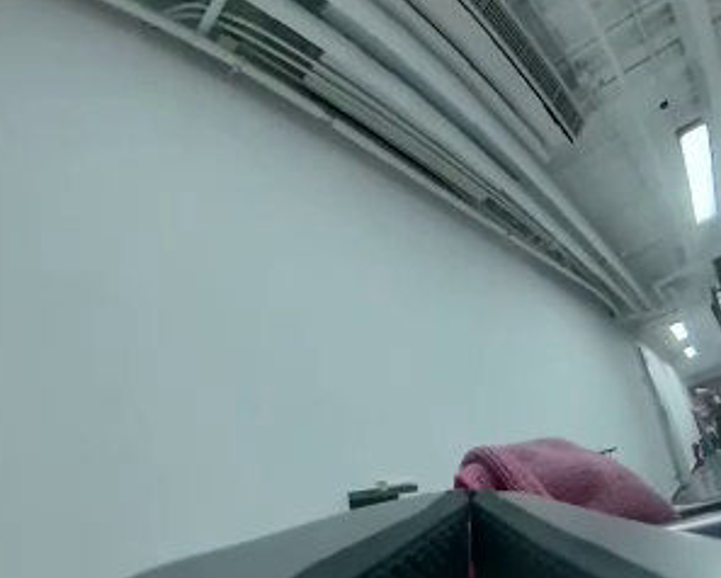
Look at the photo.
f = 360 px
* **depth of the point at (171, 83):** 1165 mm
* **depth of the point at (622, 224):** 2599 mm
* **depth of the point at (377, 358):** 1177 mm
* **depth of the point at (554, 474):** 118 mm
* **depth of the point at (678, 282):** 3112 mm
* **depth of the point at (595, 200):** 2410 mm
